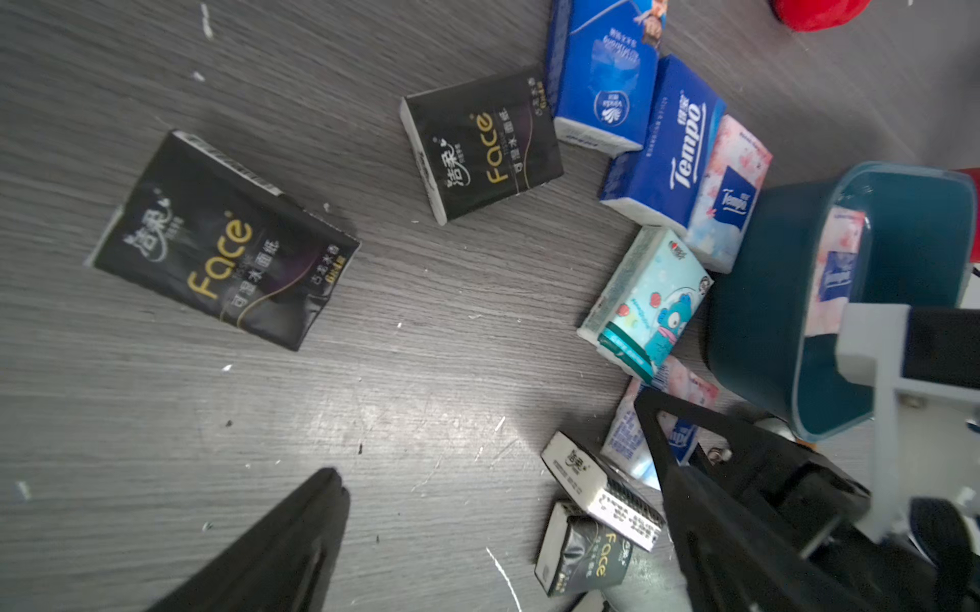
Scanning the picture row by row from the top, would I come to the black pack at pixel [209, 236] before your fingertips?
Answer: yes
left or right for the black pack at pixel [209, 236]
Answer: left
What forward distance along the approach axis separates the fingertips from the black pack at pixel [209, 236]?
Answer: 2 in
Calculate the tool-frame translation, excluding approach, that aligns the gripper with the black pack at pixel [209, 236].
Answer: left by 4 in, up by 2 in
